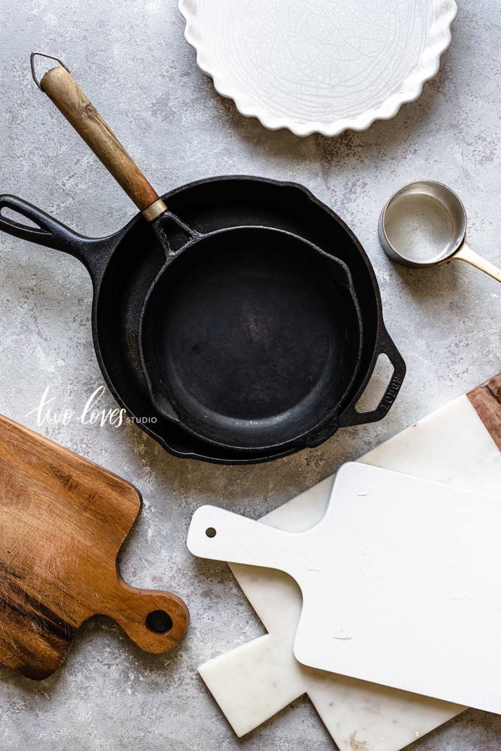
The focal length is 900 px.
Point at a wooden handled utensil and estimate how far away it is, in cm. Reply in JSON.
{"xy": [243, 326], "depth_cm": 86.0}
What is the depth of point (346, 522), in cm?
84.4
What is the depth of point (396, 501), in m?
0.84
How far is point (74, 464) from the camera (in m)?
0.84
